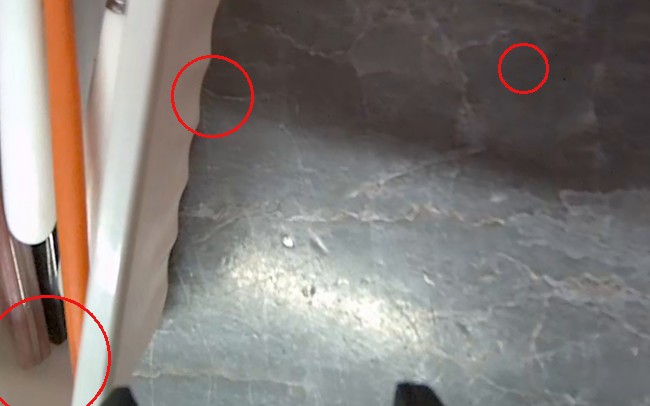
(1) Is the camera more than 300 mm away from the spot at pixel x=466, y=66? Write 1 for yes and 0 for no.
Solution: 0
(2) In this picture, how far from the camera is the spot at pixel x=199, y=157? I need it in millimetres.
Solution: 156 mm
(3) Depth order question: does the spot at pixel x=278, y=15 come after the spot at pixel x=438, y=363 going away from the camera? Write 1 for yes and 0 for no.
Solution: 0
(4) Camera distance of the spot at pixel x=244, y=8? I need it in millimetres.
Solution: 141 mm
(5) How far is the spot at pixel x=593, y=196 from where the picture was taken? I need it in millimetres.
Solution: 146 mm
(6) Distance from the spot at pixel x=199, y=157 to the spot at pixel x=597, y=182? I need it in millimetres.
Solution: 102 mm
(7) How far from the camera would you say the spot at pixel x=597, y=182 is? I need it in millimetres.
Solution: 144 mm
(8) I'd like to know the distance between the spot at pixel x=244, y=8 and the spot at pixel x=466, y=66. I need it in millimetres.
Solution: 57 mm
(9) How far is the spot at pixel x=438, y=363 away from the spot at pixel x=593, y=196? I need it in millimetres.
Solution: 58 mm
